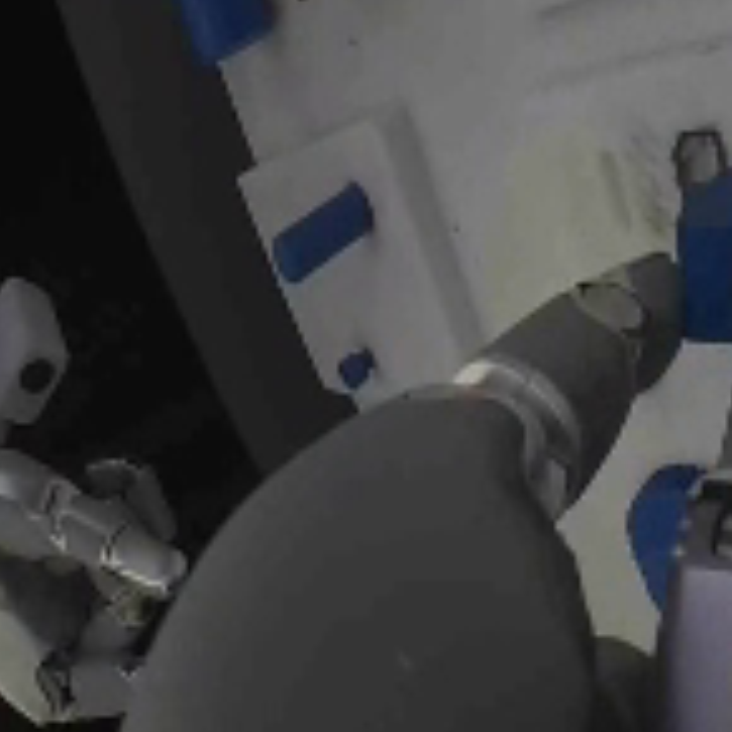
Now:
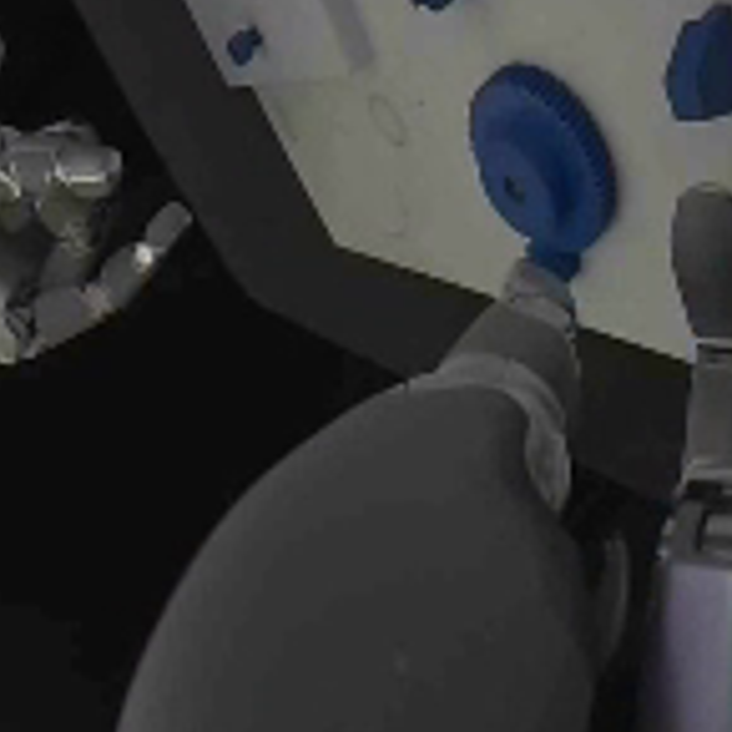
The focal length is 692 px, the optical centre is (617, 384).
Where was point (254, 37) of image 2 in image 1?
[367, 361]
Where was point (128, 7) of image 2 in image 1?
[210, 272]
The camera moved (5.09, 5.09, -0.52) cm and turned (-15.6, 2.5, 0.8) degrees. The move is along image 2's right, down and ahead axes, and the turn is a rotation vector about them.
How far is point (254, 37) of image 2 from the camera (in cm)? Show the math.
Match in image 1: (367, 361)
Lens distortion: too large to triangulate
Depth: about 29.9 cm
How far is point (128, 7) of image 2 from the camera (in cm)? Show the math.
Match in image 1: (210, 272)
Lens distortion: too large to triangulate
Depth: about 44.9 cm
